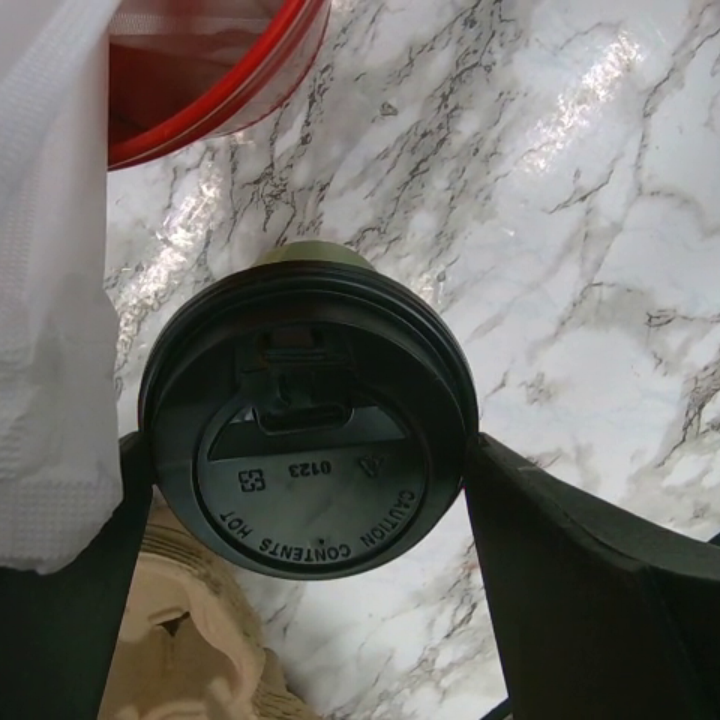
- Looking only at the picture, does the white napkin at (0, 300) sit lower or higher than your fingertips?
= higher
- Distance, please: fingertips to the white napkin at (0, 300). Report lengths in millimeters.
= 97
